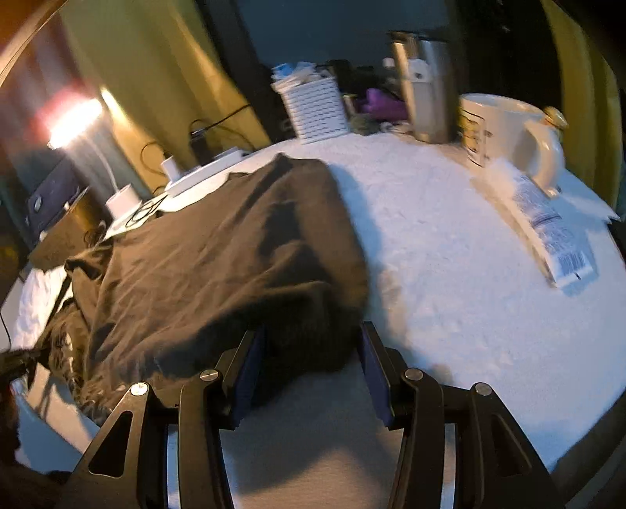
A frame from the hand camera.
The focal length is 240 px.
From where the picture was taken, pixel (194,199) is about 39.2 centimetres away.
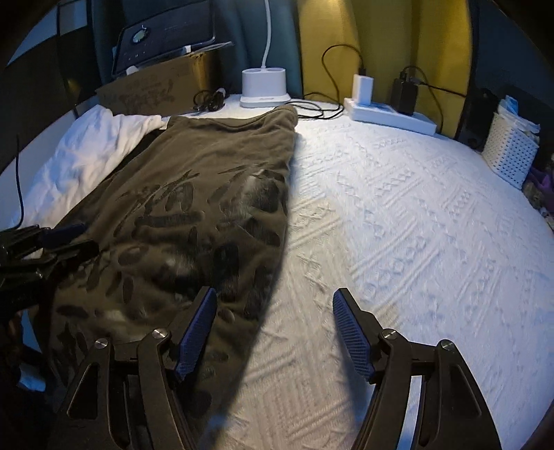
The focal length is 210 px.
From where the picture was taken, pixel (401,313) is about 11.4 centimetres away.
